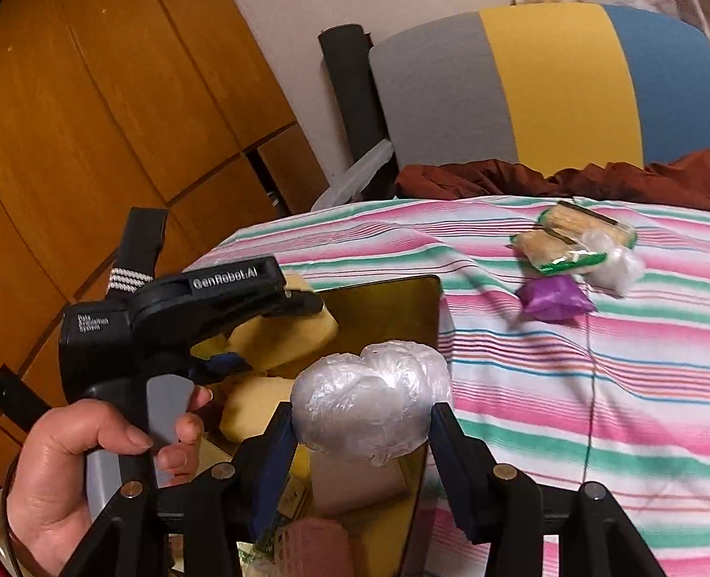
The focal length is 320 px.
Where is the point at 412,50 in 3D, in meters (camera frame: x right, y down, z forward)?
(0.161, -0.713, 0.748)

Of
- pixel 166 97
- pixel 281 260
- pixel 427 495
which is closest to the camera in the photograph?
pixel 427 495

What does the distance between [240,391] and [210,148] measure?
965 mm

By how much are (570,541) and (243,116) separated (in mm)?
1308

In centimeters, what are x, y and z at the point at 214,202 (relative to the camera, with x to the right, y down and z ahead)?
(-45.7, -28.9, 95.5)

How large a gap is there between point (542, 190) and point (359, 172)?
502 mm

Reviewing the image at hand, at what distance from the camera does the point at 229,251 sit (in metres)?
0.672

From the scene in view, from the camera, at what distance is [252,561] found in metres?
0.126

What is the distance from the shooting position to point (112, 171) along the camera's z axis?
25.42 inches

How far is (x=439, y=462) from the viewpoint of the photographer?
94 millimetres

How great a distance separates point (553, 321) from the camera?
20.9cm

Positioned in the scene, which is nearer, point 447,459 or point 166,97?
point 447,459

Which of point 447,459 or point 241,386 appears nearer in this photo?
point 447,459

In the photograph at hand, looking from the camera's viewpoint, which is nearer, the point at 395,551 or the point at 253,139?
the point at 395,551

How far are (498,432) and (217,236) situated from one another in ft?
3.270

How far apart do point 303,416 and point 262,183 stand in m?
1.173

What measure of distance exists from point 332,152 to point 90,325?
141.3 cm

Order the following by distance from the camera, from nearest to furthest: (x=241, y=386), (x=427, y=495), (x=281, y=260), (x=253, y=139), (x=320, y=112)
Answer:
(x=427, y=495) < (x=241, y=386) < (x=281, y=260) < (x=253, y=139) < (x=320, y=112)

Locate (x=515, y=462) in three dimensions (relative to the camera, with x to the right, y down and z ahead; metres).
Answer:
(0.096, 0.101, 0.152)

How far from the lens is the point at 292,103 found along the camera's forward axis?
1247 millimetres

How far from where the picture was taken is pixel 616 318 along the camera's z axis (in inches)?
7.42

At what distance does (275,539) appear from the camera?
0.138 metres

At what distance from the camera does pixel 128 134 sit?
67.1 centimetres
